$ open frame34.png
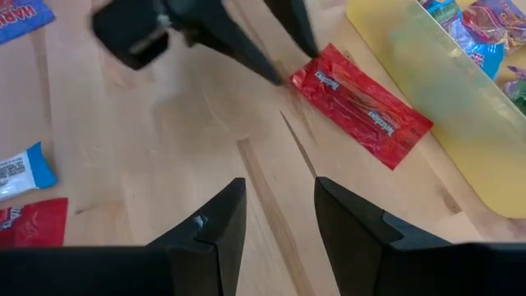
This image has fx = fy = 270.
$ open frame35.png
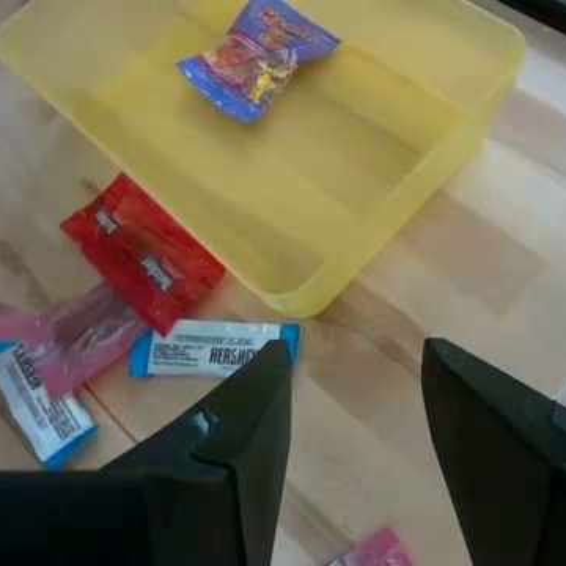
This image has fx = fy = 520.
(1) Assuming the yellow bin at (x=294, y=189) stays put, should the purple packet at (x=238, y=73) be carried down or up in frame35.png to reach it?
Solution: Down.
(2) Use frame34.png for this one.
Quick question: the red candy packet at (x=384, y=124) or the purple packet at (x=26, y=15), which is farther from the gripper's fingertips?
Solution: The purple packet.
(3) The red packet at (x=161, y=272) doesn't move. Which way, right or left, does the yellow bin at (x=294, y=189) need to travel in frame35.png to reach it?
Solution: Left.
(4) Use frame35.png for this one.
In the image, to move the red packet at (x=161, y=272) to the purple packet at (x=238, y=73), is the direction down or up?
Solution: Up.
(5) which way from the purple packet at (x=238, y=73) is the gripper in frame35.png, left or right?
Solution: Right.
